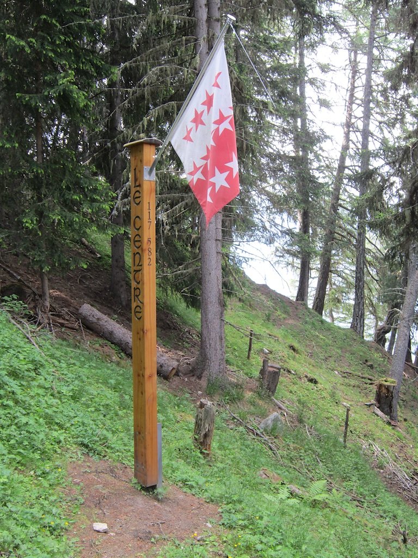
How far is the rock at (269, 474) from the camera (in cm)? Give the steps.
Edge pixels: (258, 471), (282, 480)
Physical size: about 38.3 cm
Size in the image = sqrt((282 - 258)^2 + (480 - 471)^2) = 26 px
Focal length: about 470 px
Depth = focal length * physical size / size in the image = 470 * 38.3 / 26 = 692.3 cm
